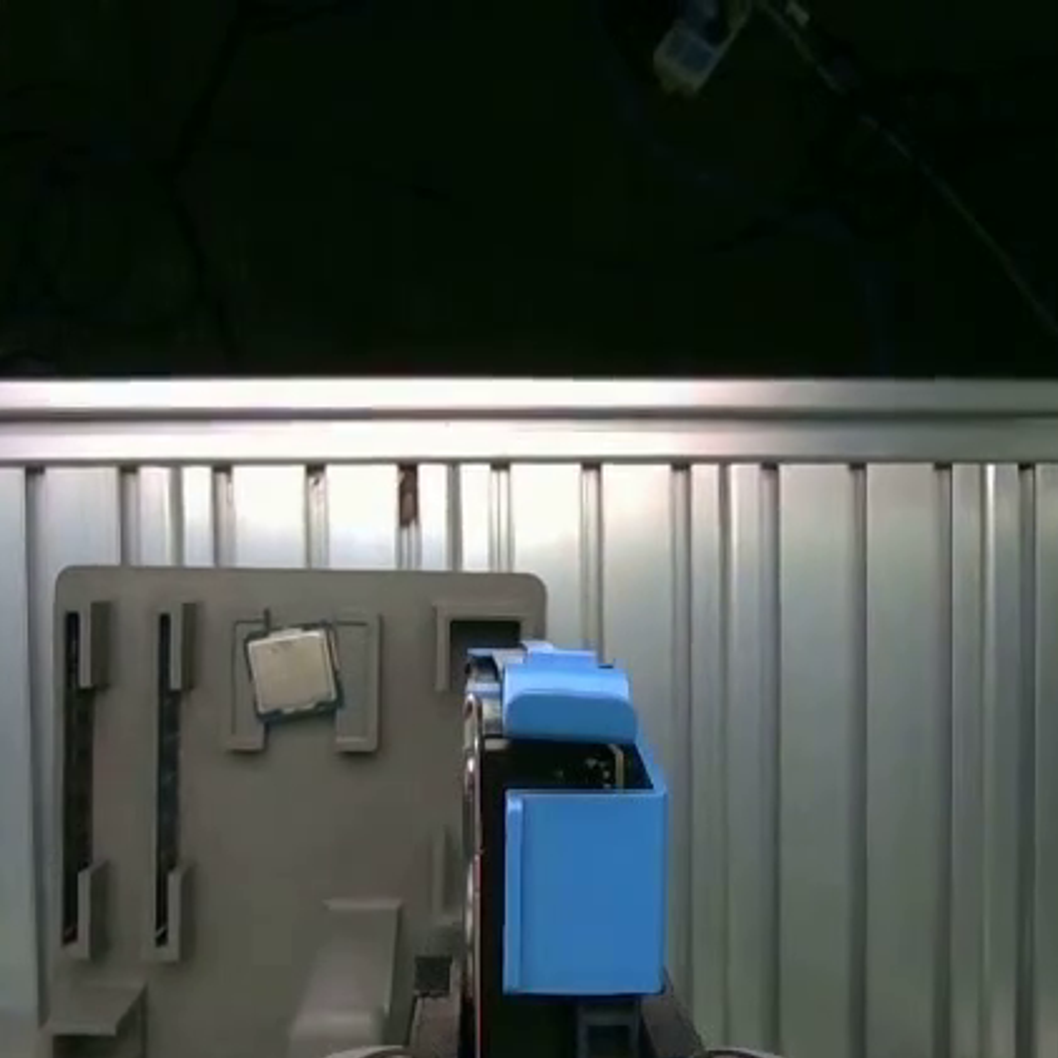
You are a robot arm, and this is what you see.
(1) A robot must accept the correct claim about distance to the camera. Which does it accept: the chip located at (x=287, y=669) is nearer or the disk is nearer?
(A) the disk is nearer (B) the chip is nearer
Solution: (A) the disk is nearer
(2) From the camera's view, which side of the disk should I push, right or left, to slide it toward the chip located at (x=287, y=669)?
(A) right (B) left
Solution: (A) right
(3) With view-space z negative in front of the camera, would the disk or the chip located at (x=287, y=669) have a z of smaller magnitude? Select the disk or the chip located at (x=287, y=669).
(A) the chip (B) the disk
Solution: (B) the disk
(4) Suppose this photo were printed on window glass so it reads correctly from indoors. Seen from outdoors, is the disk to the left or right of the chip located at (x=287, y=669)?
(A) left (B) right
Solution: (A) left
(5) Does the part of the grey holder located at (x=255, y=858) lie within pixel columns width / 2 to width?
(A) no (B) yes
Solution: (A) no
